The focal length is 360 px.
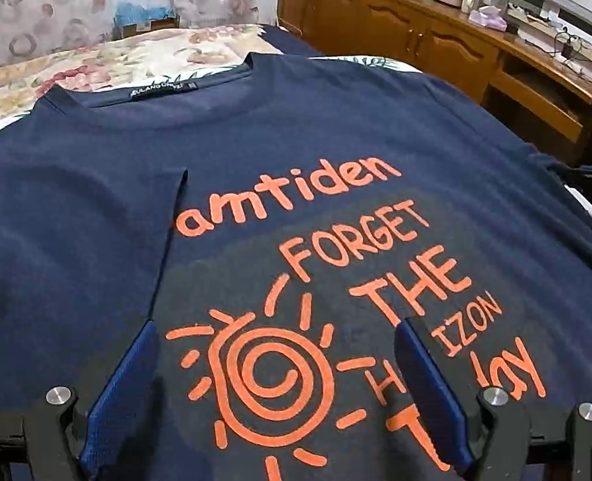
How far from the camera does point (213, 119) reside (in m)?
0.258

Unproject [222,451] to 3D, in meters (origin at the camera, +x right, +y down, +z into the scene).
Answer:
(-0.026, 0.077, 0.114)

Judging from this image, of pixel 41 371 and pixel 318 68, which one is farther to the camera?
pixel 318 68

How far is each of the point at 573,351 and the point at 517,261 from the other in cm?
7.0

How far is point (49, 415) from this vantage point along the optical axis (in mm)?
60

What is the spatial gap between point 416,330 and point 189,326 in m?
0.093

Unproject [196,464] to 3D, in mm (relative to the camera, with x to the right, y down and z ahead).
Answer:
(-34, 80, 108)

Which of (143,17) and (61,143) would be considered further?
(143,17)

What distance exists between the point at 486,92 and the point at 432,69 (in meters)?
0.257

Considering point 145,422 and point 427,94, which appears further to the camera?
point 427,94

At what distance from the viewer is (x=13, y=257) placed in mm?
143

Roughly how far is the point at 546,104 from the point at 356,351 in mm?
1272

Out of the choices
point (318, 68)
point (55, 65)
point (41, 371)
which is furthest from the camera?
point (55, 65)

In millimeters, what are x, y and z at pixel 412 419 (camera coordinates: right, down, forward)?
(48, 73, 130)

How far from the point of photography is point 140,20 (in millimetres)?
1470

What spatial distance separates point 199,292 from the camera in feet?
0.523

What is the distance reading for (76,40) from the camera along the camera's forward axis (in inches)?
57.00

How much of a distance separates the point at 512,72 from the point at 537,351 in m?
1.321

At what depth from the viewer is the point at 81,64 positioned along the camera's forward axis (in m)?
0.924

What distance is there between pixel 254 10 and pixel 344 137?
2.095 m

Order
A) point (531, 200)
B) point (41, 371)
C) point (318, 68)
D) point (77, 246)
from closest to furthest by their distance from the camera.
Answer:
point (41, 371)
point (77, 246)
point (531, 200)
point (318, 68)

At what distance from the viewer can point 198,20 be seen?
5.755 ft

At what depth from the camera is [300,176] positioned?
227mm
